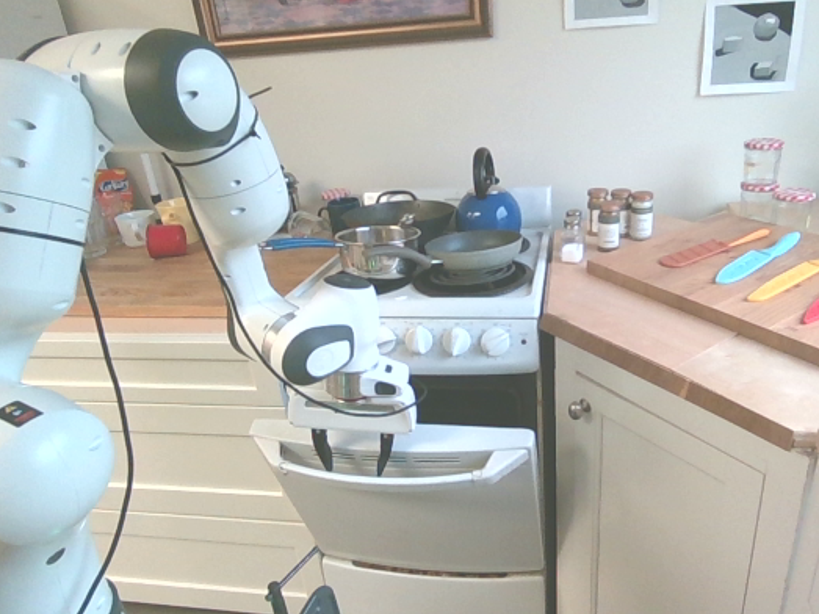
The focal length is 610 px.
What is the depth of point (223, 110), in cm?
53.5
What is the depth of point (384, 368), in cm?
92.9
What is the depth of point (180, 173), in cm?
64.9
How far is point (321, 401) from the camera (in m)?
0.946
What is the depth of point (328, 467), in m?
1.002
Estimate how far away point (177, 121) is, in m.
0.507
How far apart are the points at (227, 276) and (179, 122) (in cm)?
33.4
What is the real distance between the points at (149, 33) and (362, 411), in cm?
60.3
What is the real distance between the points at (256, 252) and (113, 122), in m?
0.321
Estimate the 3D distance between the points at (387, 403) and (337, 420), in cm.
8.6
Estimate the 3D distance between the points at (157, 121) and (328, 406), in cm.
54.9
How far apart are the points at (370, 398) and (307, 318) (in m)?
0.183
